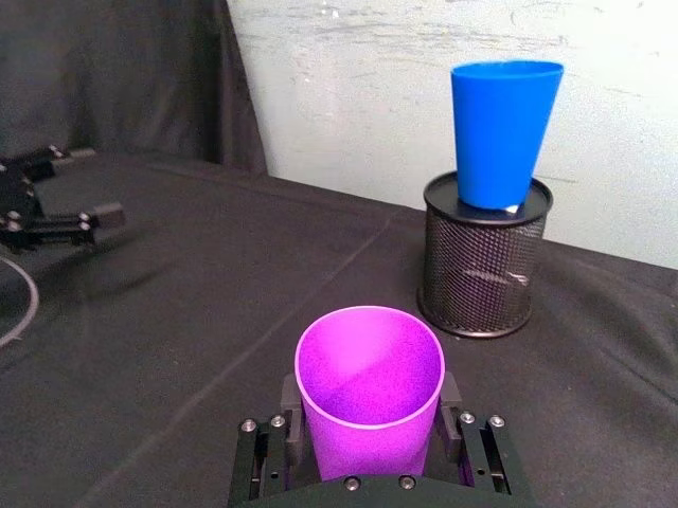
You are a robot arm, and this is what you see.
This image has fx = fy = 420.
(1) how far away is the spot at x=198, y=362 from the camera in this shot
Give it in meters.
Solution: 0.306 meters.
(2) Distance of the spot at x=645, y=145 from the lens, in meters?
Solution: 0.530 meters.
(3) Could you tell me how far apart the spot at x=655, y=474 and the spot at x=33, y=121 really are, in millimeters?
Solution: 852 millimeters.
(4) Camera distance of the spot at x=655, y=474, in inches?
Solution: 8.4 inches.
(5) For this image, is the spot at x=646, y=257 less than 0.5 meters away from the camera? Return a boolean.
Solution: False
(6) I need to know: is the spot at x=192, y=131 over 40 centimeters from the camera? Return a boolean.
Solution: True
